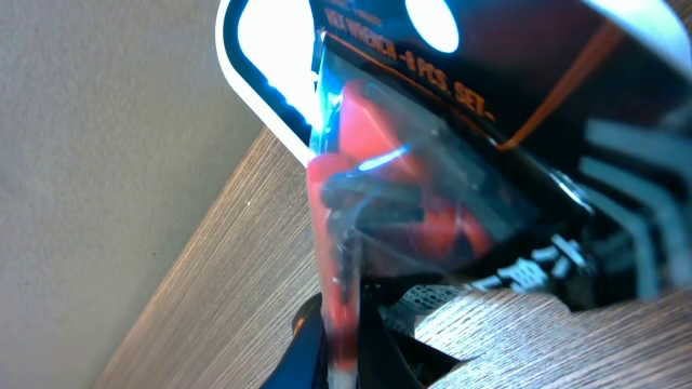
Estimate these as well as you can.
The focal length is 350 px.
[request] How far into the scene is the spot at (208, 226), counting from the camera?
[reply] Roughly 30.8cm
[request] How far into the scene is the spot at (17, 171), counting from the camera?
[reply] Roughly 21.3cm
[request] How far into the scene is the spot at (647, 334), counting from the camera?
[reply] Roughly 11.7cm
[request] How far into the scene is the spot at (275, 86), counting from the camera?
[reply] Roughly 12.3cm
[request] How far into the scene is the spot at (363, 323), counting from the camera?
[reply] Roughly 7.8cm
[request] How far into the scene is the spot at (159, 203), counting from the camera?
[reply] Roughly 29.3cm
